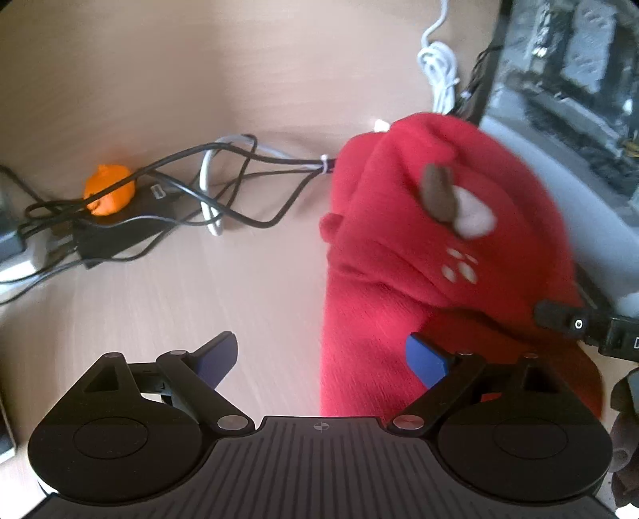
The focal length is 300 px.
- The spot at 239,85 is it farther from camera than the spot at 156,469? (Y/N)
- Y
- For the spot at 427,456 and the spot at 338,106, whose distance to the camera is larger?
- The spot at 338,106, I'd say.
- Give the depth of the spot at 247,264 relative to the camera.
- Approximately 25.4 cm.
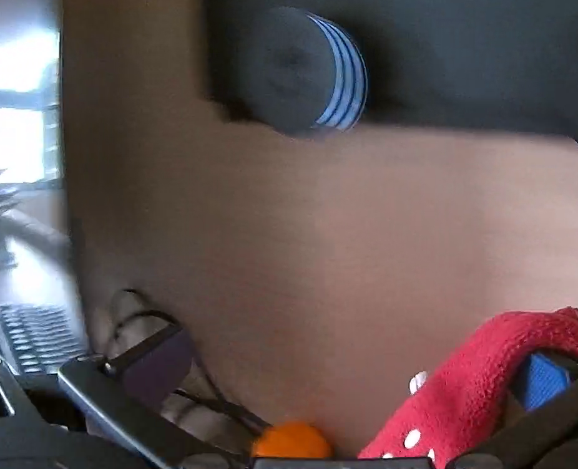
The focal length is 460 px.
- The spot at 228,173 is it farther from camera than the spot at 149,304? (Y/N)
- N
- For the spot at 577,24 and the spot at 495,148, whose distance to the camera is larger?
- The spot at 495,148, I'd say.
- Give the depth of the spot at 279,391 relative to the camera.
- Approximately 35.8 cm.
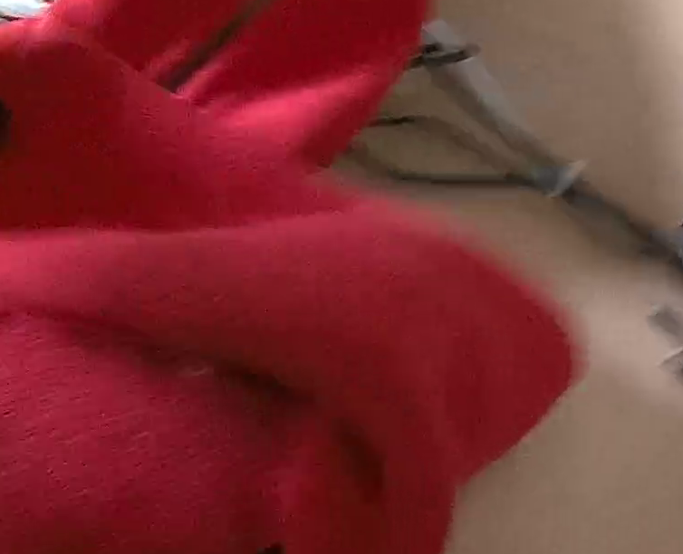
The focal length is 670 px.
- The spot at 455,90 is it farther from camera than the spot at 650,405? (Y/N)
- Y
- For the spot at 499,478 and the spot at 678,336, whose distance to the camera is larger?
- The spot at 678,336, I'd say.
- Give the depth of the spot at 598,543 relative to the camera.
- Approximately 20.3 cm.
